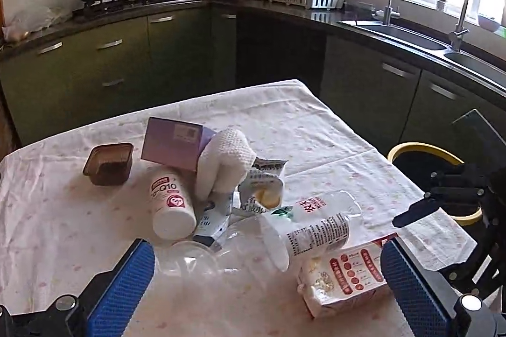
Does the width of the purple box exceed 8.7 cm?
No.
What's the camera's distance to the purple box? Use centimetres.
It's about 32.3 cm away.
